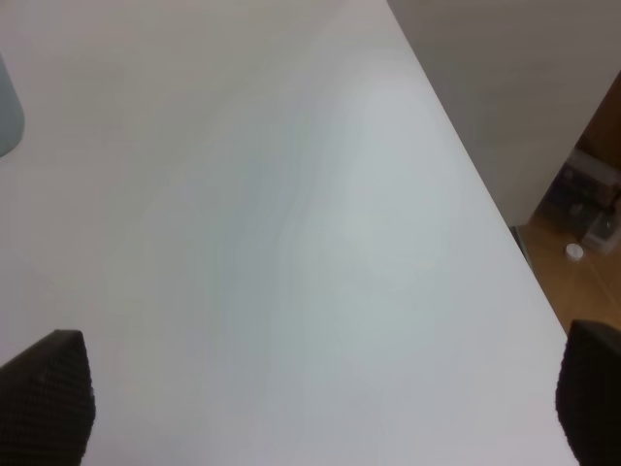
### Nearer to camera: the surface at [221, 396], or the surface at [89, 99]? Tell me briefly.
The surface at [221, 396] is closer.

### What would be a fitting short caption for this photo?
Pale surface between dark gripper tips

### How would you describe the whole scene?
A plain whitish surface fills most of the view, with dark gripper tips at the lower left and lower right. A small part of a grey-blue object shows at the upper left edge. On the right, past the surface's slanted edge, there is a grey area and a brown area with some dark, unclear items.

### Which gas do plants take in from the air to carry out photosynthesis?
Plants take in carbon dioxide for photosynthesis.

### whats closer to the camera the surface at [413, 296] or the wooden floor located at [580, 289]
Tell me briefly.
I'd say the surface at [413, 296].

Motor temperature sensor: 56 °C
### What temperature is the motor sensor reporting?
56 °C

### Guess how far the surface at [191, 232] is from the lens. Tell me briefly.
Estimated at 42.9 cm.

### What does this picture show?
It shows a mostly empty, smooth pale surface seen from a gripper's camera, with a brown area beyond its edge on the right.

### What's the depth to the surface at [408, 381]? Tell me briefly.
37.0 cm or so.

